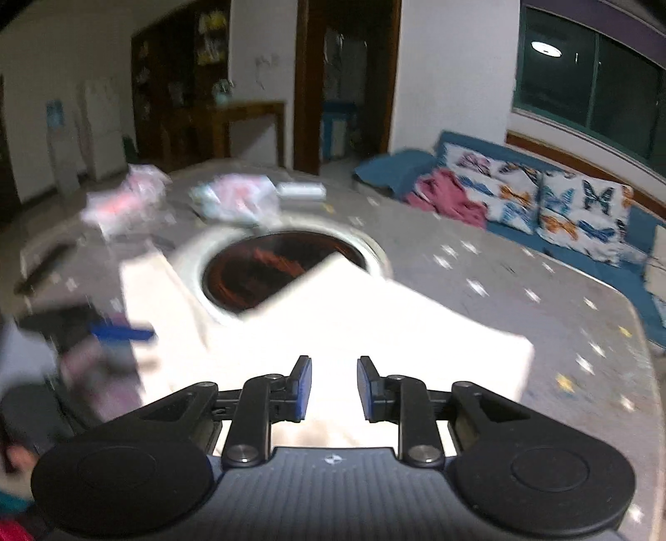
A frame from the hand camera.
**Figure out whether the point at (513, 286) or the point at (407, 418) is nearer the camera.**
the point at (407, 418)

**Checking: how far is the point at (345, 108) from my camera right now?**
310.5 centimeters

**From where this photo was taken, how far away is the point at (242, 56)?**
215.2 centimeters

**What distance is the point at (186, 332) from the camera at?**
31.4 centimeters

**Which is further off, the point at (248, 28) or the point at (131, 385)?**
the point at (248, 28)

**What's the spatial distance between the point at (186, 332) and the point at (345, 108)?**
349.7 centimeters

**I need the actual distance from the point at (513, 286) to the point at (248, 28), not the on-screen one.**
296.6 centimeters

